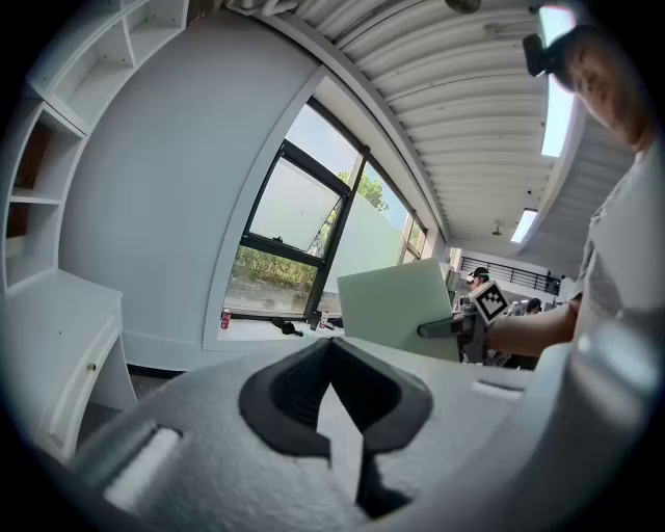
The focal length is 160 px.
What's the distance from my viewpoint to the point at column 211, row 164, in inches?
25.3 inches, roughly.

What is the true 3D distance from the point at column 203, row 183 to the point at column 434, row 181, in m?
About 2.982 metres, straight-line.

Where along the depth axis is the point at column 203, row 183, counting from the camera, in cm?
Around 64.3 centimetres.

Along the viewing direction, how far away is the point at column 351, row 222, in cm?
185.5 centimetres or so.

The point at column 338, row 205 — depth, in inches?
65.9 inches from the camera.

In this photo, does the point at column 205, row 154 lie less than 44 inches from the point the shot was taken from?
Yes

